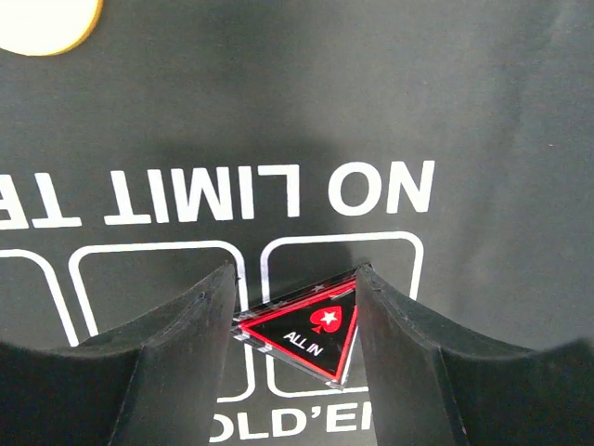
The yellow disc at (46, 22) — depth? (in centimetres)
11.0 centimetres.

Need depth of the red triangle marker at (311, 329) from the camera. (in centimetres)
16.5 centimetres.

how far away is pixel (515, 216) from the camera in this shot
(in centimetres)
15.8 centimetres.

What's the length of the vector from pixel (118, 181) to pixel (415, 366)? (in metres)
0.119 metres.

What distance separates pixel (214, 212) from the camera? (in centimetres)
14.5 centimetres.

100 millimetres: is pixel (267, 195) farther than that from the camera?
Yes.

